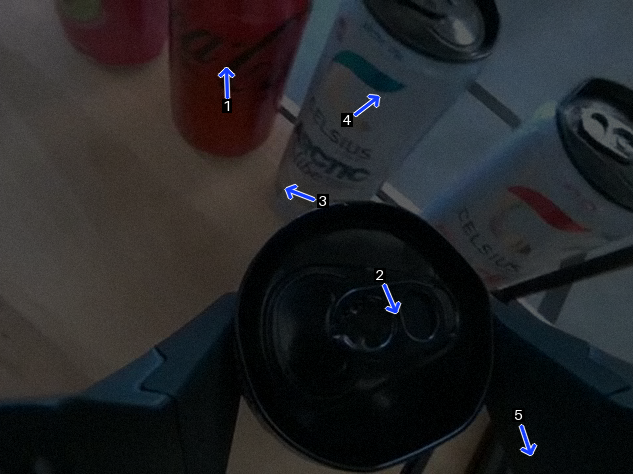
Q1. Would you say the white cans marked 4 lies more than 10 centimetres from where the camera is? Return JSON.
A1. {"value": true}

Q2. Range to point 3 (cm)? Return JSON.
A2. {"value_cm": 23.9}

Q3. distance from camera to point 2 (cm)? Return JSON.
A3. {"value_cm": 9.0}

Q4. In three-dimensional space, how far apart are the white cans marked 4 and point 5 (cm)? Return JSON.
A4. {"value_cm": 11.9}

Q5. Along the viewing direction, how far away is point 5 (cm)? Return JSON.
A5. {"value_cm": 7.7}

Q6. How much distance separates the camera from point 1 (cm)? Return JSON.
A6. {"value_cm": 20.0}

